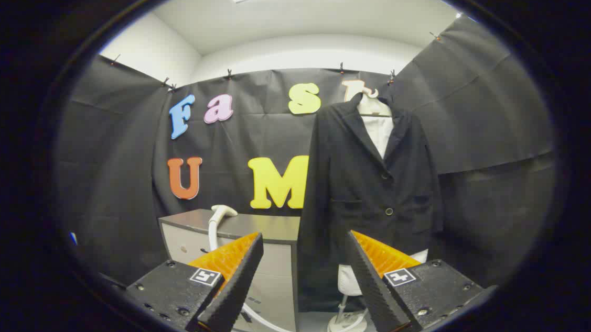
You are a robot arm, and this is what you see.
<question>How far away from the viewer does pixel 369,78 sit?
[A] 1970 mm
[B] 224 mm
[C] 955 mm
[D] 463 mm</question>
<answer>[C] 955 mm</answer>
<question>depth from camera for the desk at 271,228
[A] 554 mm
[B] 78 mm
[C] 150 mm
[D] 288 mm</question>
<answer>[A] 554 mm</answer>
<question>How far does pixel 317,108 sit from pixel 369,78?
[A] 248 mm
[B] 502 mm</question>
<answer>[B] 502 mm</answer>
